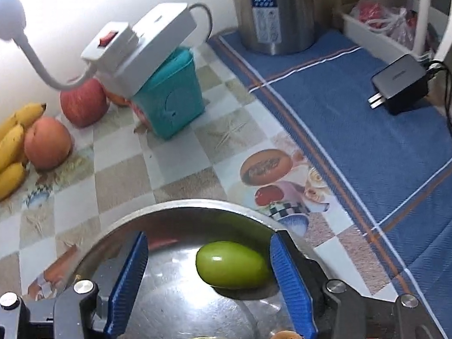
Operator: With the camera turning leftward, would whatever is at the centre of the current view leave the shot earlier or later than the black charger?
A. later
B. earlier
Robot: A
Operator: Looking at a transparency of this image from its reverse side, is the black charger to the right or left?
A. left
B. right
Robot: A
